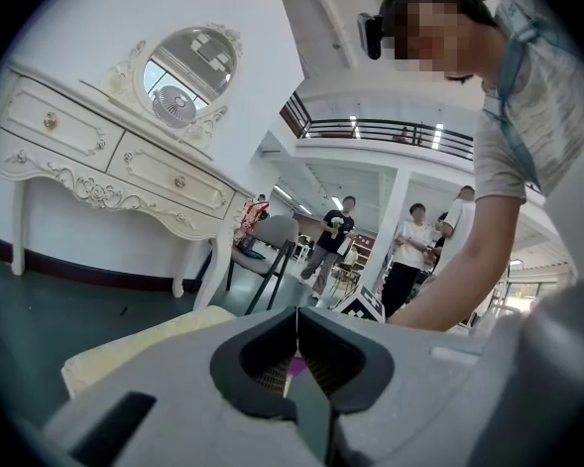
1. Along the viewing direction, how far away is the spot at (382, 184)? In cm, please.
about 286.9 cm
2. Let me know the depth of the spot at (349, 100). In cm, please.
about 332.2 cm
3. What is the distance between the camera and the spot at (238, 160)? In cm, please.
about 90.8 cm
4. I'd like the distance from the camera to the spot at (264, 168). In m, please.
about 4.365 m
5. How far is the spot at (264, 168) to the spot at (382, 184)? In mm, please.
about 3313 mm
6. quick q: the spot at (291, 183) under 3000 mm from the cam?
no
